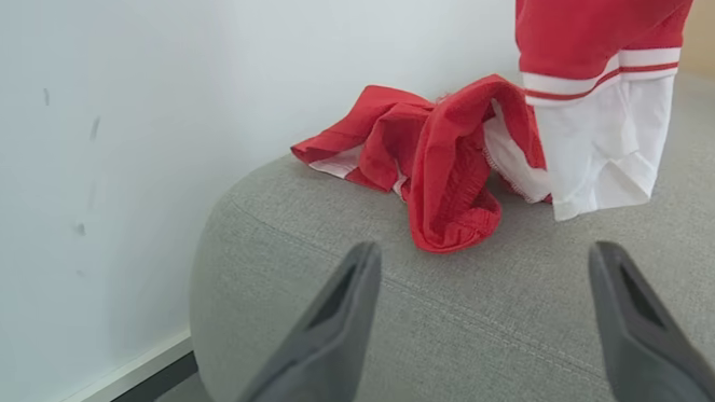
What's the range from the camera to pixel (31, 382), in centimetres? 55.5
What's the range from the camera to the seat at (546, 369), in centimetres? 32.7
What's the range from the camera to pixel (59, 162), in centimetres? 52.1
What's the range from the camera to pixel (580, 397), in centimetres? 31.3
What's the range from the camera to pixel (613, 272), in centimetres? 9.2
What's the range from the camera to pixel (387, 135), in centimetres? 45.0
